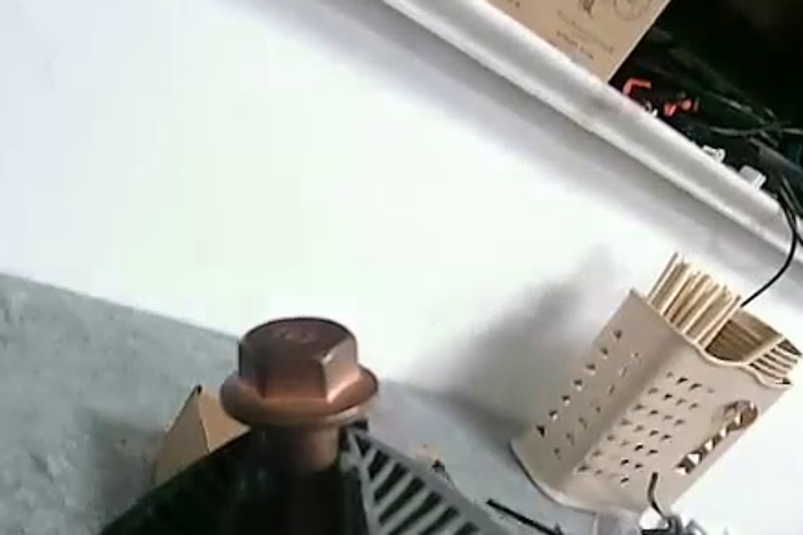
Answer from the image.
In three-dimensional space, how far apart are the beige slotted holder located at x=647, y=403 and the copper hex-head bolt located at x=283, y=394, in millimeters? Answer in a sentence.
The Euclidean distance from the beige slotted holder located at x=647, y=403 to the copper hex-head bolt located at x=283, y=394 measures 566 mm.
